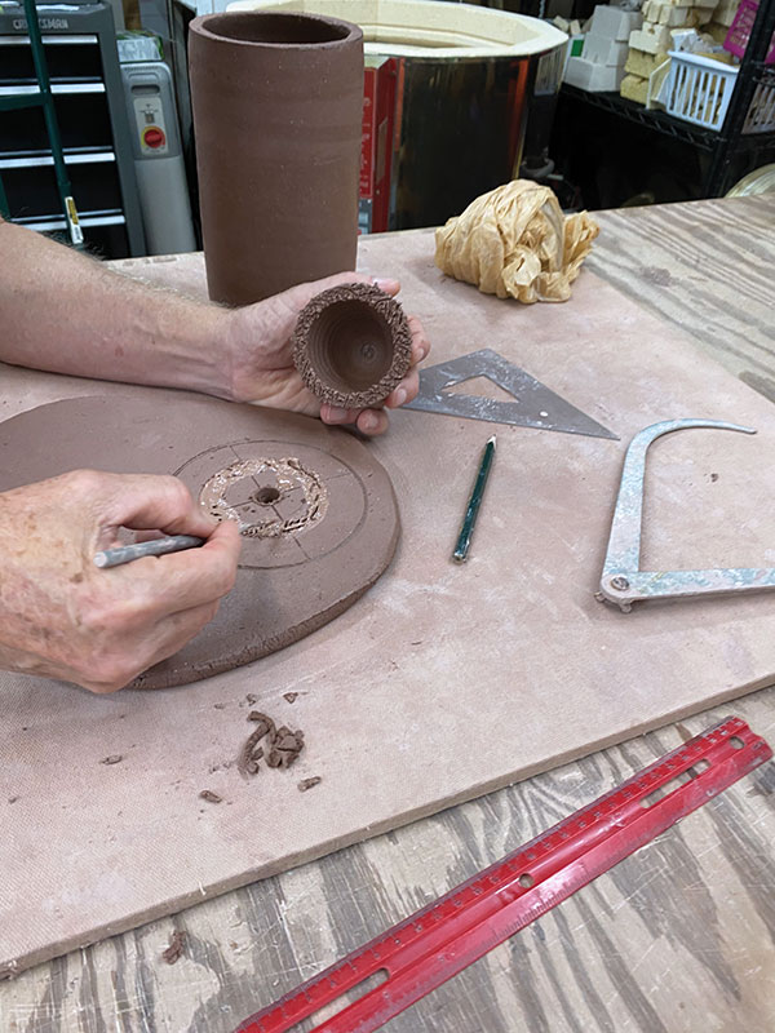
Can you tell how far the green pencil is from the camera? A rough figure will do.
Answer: Close to 66 cm.
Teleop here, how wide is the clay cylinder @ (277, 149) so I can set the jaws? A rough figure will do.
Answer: Roughly 12 cm.
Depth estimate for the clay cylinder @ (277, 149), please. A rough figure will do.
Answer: The camera is 72 cm from the clay cylinder @ (277, 149).
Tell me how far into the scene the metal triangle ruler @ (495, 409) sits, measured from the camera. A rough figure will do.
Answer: It's about 75 cm away.
